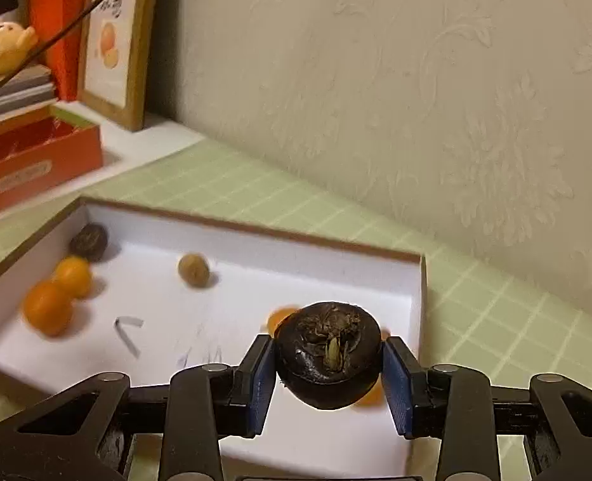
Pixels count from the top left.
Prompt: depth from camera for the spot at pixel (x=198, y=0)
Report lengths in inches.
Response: 24.4 inches

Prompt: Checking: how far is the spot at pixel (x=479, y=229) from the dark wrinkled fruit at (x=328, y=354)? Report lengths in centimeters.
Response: 36.9 centimeters

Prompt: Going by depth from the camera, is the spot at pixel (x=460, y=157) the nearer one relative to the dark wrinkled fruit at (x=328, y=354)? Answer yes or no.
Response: no

